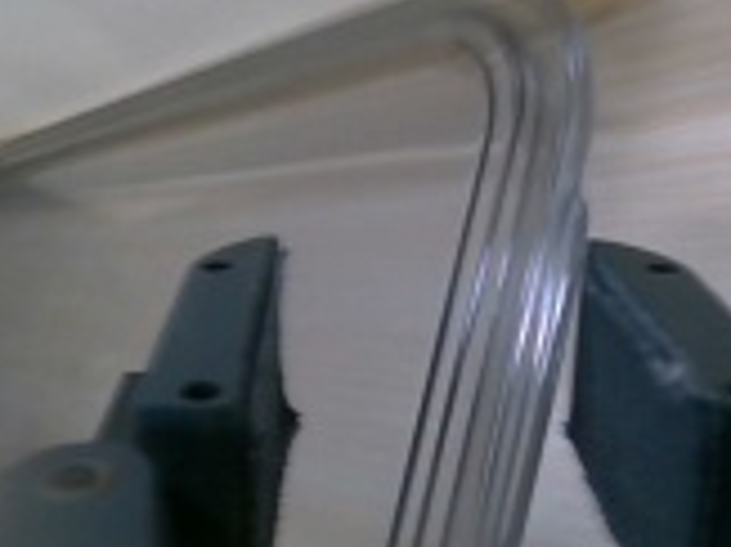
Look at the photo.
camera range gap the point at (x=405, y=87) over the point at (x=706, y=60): 0.040 m
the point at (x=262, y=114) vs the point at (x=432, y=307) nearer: the point at (x=432, y=307)
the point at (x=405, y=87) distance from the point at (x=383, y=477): 0.072 m
